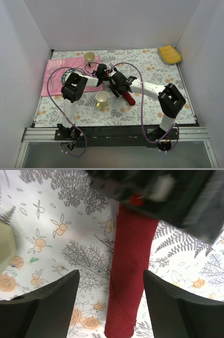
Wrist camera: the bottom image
I need to know which of the rolled napkin seen at (133, 261) and pixel (145, 307) is farther from the camera. Pixel (145, 307).
I need to know which of pixel (161, 248) and pixel (208, 243) is farther from the camera. Pixel (161, 248).
I need to know which of pixel (92, 250) and pixel (60, 192) is farther from the camera. Pixel (92, 250).
Report the depth value at pixel (130, 283). 18.0 cm.
Any idea how far pixel (208, 243) is from pixel (60, 192)? 16.1 cm.
Let me know the depth of pixel (105, 217). 17.7 cm.
Kindly provide the distance between pixel (105, 217) and the rolled napkin seen at (133, 261). 6.6 cm.
